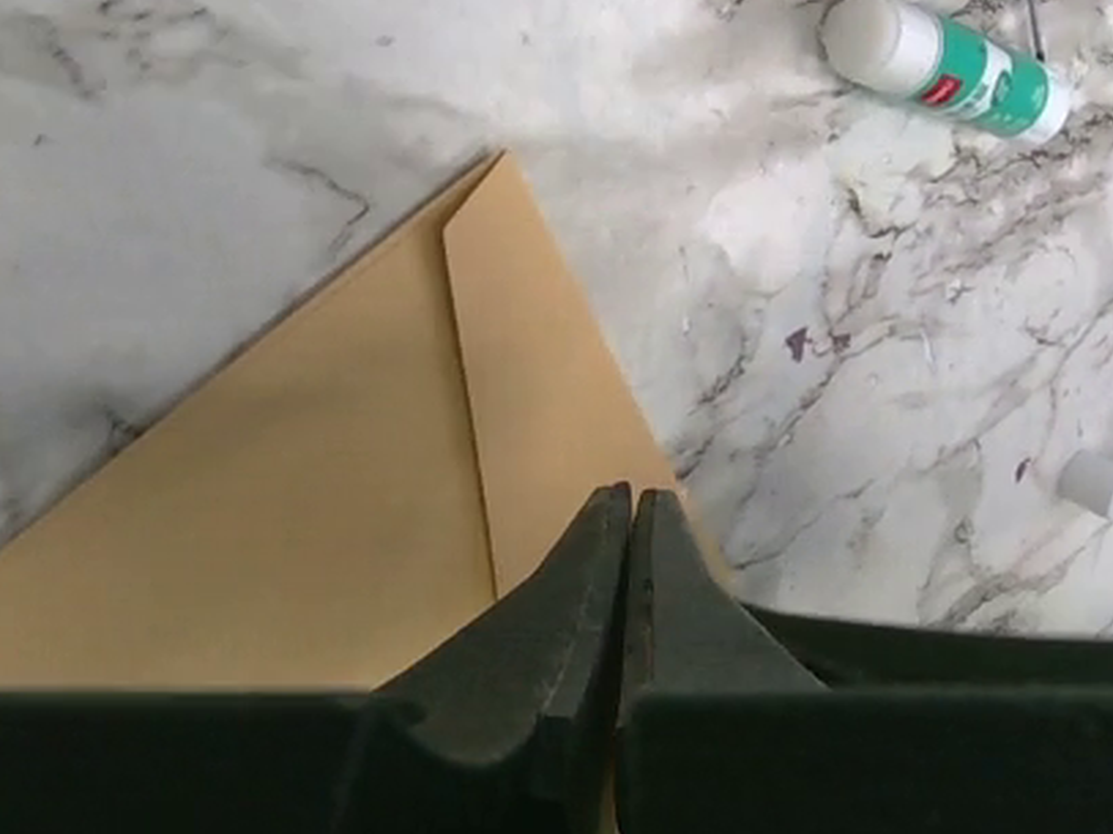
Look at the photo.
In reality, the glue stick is 0.7 in wide.
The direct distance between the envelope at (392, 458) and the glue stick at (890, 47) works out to 4.7 in.
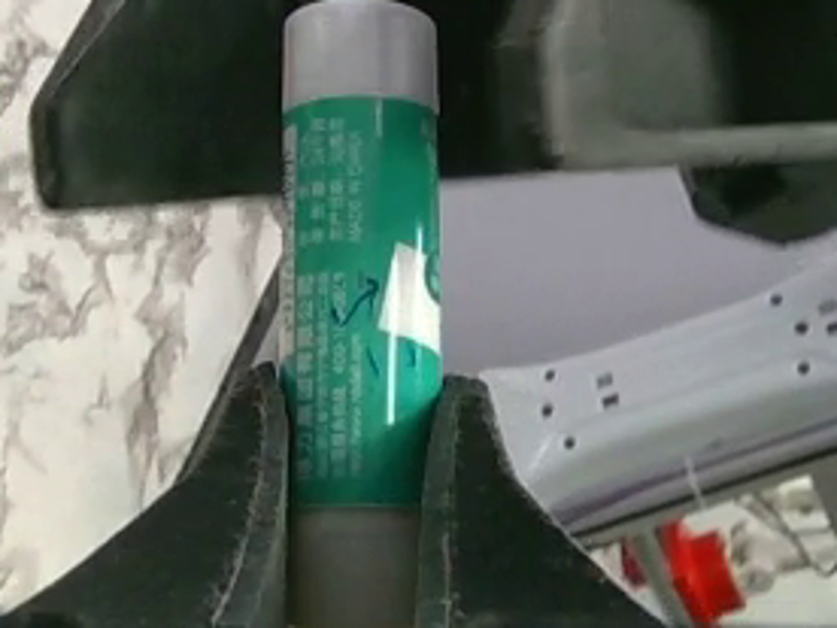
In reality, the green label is 0.7 in wide.
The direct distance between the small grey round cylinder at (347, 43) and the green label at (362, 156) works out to 0.5 in.
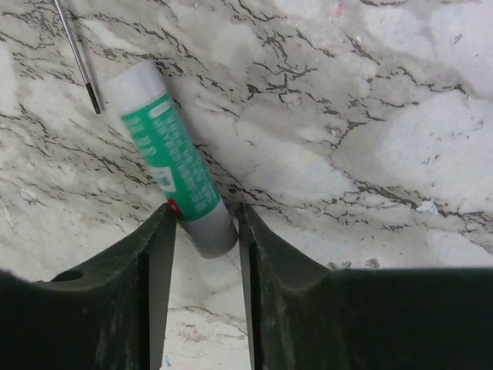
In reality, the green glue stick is 0.7 in wide.
